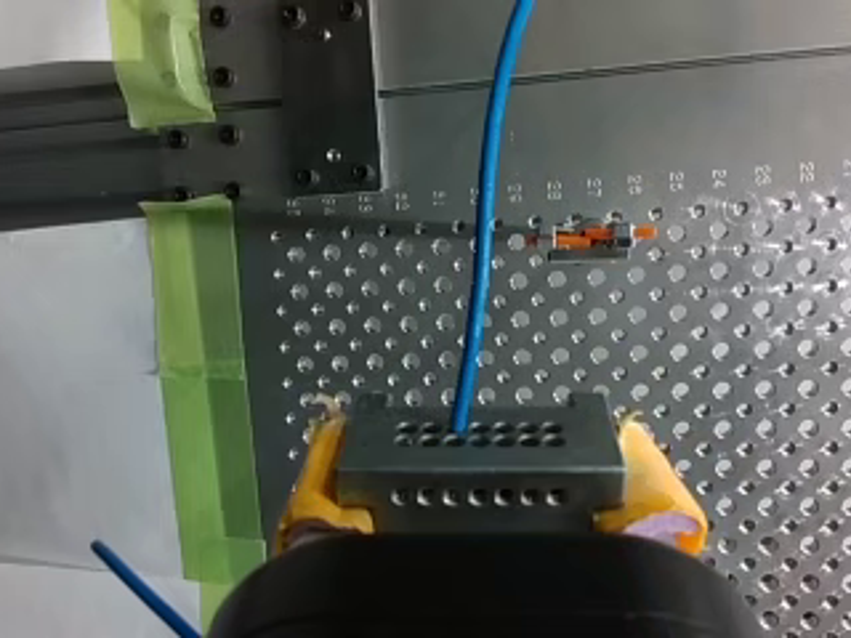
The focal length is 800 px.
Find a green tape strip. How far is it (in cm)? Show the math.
Position in the image: (144, 49)
Opposite edges: (115, 68), (201, 55)
Apparent span = √((201 − 115)² + (68 − 55)²) = 87 px
Physical span ≈ 4.8 cm
Distance = focal length × physical span / apparent span = 800 × 4.8 / 87 = 44.1 cm
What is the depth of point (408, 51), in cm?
40.8
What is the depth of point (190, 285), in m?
0.44
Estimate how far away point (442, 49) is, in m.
0.41
